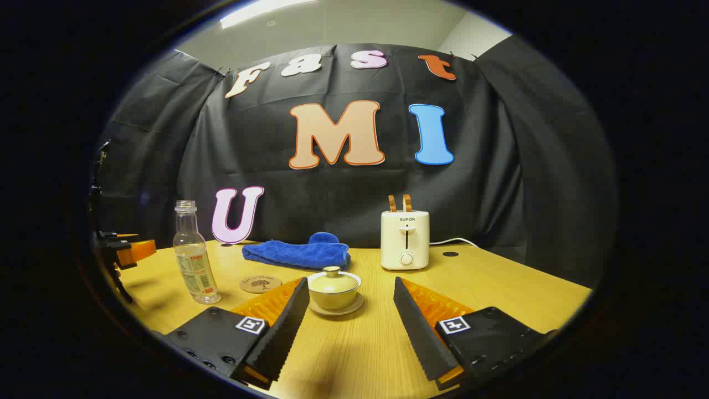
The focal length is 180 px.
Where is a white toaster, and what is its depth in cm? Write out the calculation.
Location: (405, 239)
Edge pixels: (380, 240), (429, 240)
Size in pixels = 429 − 380 = 49 px
True size ≈ 12.5 cm
Distance from the camera = focal length × true size ÷ size in pixels = 180 × 12.5 ÷ 49 = 45.9 cm
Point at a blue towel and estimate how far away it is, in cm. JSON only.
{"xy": [299, 253], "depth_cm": 50.1}
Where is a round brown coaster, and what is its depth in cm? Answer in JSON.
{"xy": [260, 284], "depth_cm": 31.0}
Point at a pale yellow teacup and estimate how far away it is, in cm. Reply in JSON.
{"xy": [334, 290], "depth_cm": 22.2}
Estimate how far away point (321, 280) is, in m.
0.24
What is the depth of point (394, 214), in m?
0.44
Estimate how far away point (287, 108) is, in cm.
65.0
